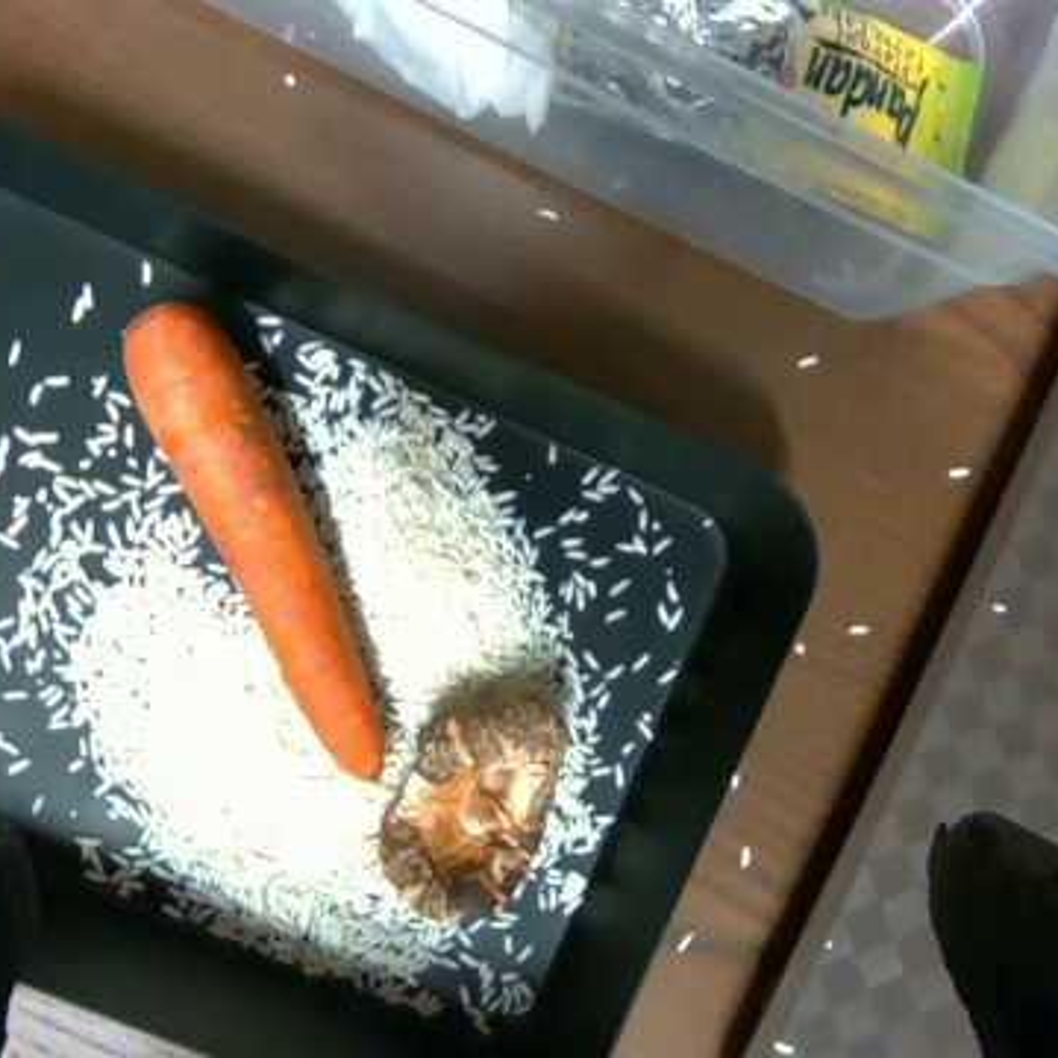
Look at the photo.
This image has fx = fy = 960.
With col = 1 - int(2 * x / width), which index would the carrot get, column 1 or column 0?
Answer: Column 1
After a pan to centre the carrot that goes twice as far as needed, on which side of centre does the carrot end up, left or right?
Answer: Right
